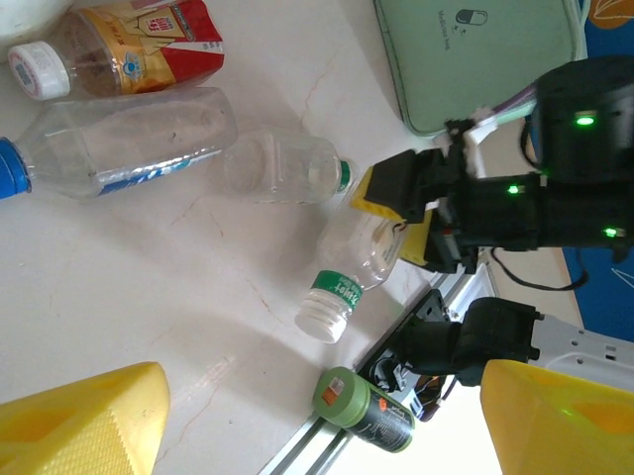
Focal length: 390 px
**Question:** I need to know: is the green lid at x=362, y=408 over 50 centimeters from the camera?
(A) Yes (B) No
**Answer:** (B) No

**Question:** Depth estimate for the mint-green case at x=475, y=54, please.
(A) 49.2 centimeters (B) 99.3 centimeters
**Answer:** (A) 49.2 centimeters

**Question:** Is the surface at x=369, y=246 less than 20 centimeters out from the lens?
(A) No (B) Yes
**Answer:** (A) No

